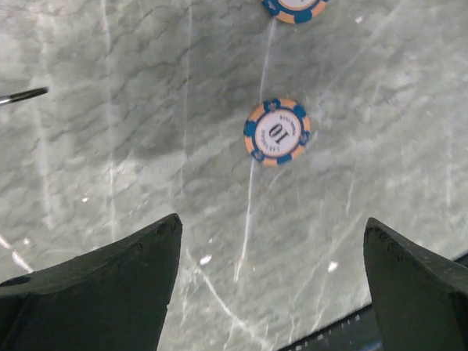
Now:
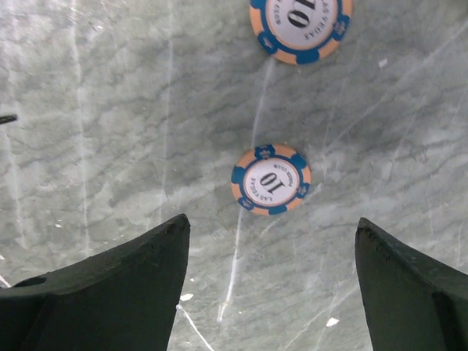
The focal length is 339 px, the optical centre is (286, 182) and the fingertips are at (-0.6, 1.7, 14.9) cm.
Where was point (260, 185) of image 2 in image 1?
[269, 137]
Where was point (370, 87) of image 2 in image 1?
[351, 41]
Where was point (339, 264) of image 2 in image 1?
[335, 207]
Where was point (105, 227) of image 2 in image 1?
[130, 196]
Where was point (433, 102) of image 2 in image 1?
[397, 51]
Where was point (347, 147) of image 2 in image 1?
[335, 96]
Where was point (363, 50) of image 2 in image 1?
[344, 9]
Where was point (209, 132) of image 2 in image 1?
[223, 90]
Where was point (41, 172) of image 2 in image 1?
[70, 144]
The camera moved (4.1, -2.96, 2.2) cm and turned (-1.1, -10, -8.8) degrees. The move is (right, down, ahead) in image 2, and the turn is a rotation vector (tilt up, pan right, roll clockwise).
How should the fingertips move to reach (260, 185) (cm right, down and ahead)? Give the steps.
Match in image 1: (269, 137)
Lens distortion: small
With the camera's turn undone = (269, 137) rotated by (1.1, 10, 8.8) degrees = (336, 132)
Parallax in x = 336 − 260 = 76 px
Pixels from centre = 336 − 286 = 50 px
Depth = (focal length × move right − pixels from centre × move ahead) / parallax = (339 × 4.1 − 50 × 2.2) / 76 = (1389.9 − 110) / 76 = 1279.9 / 76 = 16.8 cm
Right of the camera = (x − centre x) × depth / focal length = (260 − 286) × 16.8 / 339 = -1.3 cm
Down from the camera = (y − centre y) × depth / focal length = (185 − 182) × 16.8 / 339 = 0.1 cm
Offset = (right, down, depth) − fingertips = (-1.3, 0.1, 16.8) − (-0.6, 1.7, 14.9) = (-0.7, -1.6, 1.9) cm
Between the fingers? no
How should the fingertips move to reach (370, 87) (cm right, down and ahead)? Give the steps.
Match in image 1: (351, 41)
Lens distortion: small
With the camera's turn undone = (351, 41) rotated by (1.1, 10, 8.8) degrees = (439, 42)
Parallax in x = 439 − 370 = 69 px
Pixels from centre = 439 − 286 = 153 px
Depth = (focal length × move right − pixels from centre × move ahead) / parallax = (339 × 4.1 − 153 × 2.2) / 69 = (1389.9 − 336.6) / 69 = 1053.3 / 69 = 15.3 cm
Right of the camera = (x − centre x) × depth / focal length = (370 − 286) × 15.3 / 339 = 3.8 cm
Down from the camera = (y − centre y) × depth / focal length = (87 − 182) × 15.3 / 339 = -4.3 cm
Offset = (right, down, depth) − fingertips = (3.8, -4.3, 15.3) − (-0.6, 1.7, 14.9) = (4.4, -6.0, 0.4) cm
Between the fingers? no
